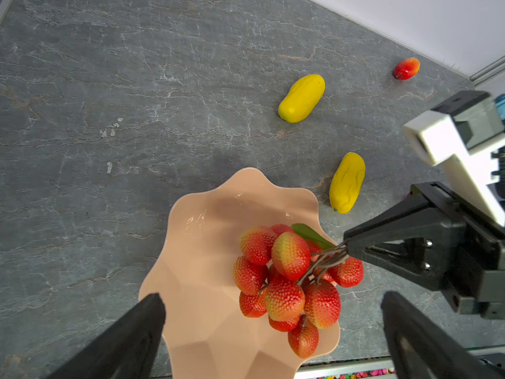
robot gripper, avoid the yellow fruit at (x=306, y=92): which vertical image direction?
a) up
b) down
b

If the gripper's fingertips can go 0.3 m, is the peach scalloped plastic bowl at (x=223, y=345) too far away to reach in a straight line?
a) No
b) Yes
a

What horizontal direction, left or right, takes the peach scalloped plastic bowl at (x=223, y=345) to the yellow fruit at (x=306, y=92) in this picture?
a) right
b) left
a

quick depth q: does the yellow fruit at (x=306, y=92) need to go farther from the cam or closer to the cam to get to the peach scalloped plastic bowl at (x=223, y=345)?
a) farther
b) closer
b

